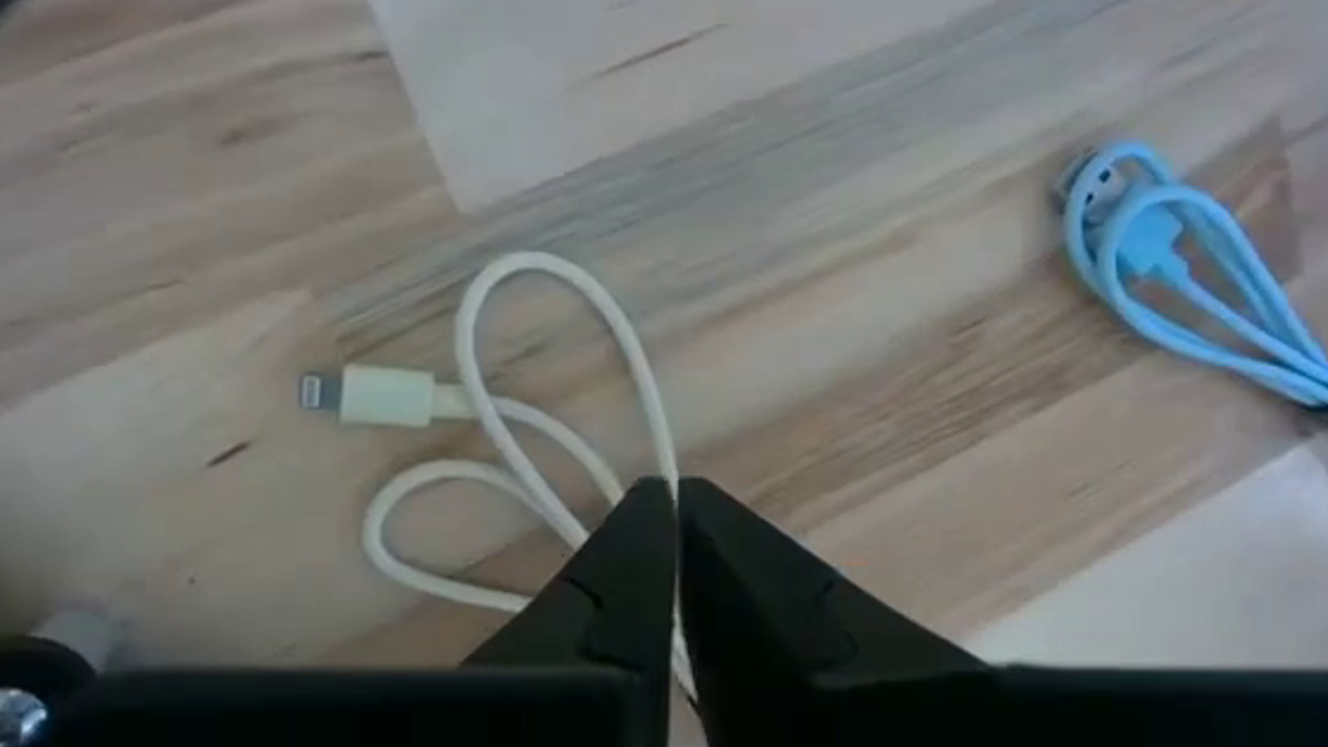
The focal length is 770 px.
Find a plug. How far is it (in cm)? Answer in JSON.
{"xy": [377, 396], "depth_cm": 13.6}
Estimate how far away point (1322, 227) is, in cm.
18.9
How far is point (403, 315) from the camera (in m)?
0.137
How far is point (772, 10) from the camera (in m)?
0.145
